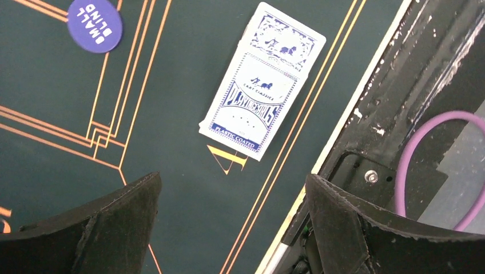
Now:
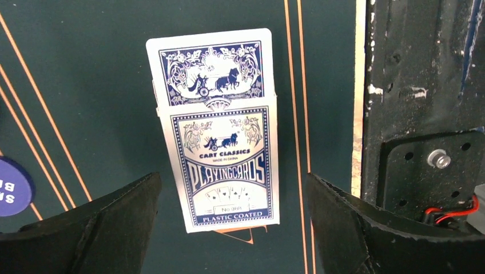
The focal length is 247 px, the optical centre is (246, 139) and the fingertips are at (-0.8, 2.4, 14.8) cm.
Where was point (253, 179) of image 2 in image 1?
[263, 119]
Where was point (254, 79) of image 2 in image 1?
[302, 60]
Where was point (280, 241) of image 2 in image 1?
[245, 182]
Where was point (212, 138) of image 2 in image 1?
[258, 78]
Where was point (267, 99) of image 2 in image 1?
[302, 75]
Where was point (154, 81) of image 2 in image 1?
[248, 25]
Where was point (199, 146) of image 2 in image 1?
[247, 78]
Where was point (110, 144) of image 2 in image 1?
[189, 46]
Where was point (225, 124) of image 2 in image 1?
[270, 74]
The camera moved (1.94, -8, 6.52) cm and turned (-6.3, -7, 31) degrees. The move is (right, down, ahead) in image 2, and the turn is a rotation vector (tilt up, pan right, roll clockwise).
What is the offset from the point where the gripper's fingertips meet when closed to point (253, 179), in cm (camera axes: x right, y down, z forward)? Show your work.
Match in image 1: (263, 119)
Lens distortion: small
Without the rotation = (263, 119) rotated by (6.3, 7, -31) degrees = (272, 78)
Shift in y = 78 - 179 = -101 px
Pixels from centre = 78 - 139 = -61 px
Depth = (focal length · move down - pixels from centre · move ahead) / shift = (247 · (-8) - (-61) · 6.52) / (-101) = (-1976 - (-397.72)) / (-101) = -1578.28 / (-101) = 15.6 cm
Right of the camera = (x - centre x) · depth / focal length = (253 - 246) · 15.6 / 247 = 0.4 cm
Down from the camera = (y - centre y) · depth / focal length = (179 - 139) · 15.6 / 247 = 2.5 cm
From the fingertips = (right, down, depth) - fingertips = (0.4, 2.5, 15.6) - (-0.8, 2.4, 14.8) = (1.2, 0.1, 0.8) cm
Would closing now pinch that exact spot? yes
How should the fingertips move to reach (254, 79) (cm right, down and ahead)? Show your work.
Match in image 1: (302, 60)
Lens distortion: small
Without the rotation = (302, 60) rotated by (6.3, 7, -31) degrees = (276, 0)
Shift in y = 0 - 79 = -79 px
Pixels from centre = 0 - 139 = -139 px
Depth = (focal length · move down - pixels from centre · move ahead) / shift = (247 · (-8) - (-139) · 6.52) / (-79) = (-1976 - (-906.28)) / (-79) = -1069.72 / (-79) = 13.5 cm
Right of the camera = (x - centre x) · depth / focal length = (254 - 246) · 13.5 / 247 = 0.4 cm
Down from the camera = (y - centre y) · depth / focal length = (79 - 139) · 13.5 / 247 = -3.3 cm
From the fingertips = (right, down, depth) - fingertips = (0.4, -3.3, 13.5) - (-0.8, 2.4, 14.8) = (1.2, -5.7, -1.3) cm
Would closing now pinch that exact spot? no
